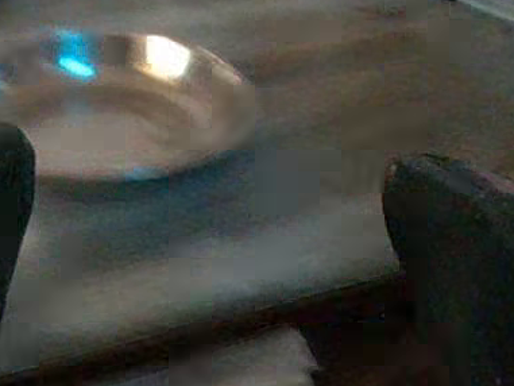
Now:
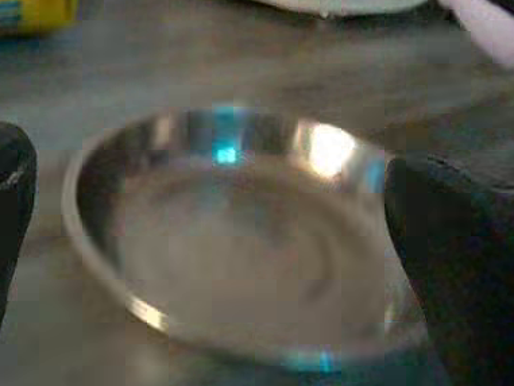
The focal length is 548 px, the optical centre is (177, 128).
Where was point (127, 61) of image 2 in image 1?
[57, 9]
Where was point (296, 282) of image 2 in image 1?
[118, 154]
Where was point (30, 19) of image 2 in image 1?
out of view
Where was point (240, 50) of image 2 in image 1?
out of view
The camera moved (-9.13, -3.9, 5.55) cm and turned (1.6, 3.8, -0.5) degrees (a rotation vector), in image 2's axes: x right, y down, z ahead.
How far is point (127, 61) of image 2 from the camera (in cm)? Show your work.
Match in image 1: (57, 9)
Lens distortion: small
Without the rotation = (57, 9) rotated by (-1.6, -3.8, 0.5) degrees = (20, 22)
Parallax in x = 20 − 127 = -107 px
Pixels from centre = 20 − 177 = -157 px
Depth = (focal length × move right − pixels from centre × move ahead) / parallax = (548 × (-9.13) − (-157) × 5.55) / (-107) = (-5003.24 − (-871.35)) / (-107) = -4131.89 / (-107) = 38.6 cm
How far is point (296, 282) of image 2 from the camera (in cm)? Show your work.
Match in image 1: (118, 154)
Lens distortion: small
Without the rotation = (118, 154) rotated by (-1.6, -3.8, 0.5) degrees = (80, 169)
Parallax in x = 80 − 296 = -216 px
Pixels from centre = 80 − 177 = -97 px
Depth = (focal length × move right − pixels from centre × move ahead) / parallax = (548 × (-9.13) − (-97) × 5.55) / (-216) = (-5003.24 − (-538.35)) / (-216) = -4464.89 / (-216) = 20.7 cm
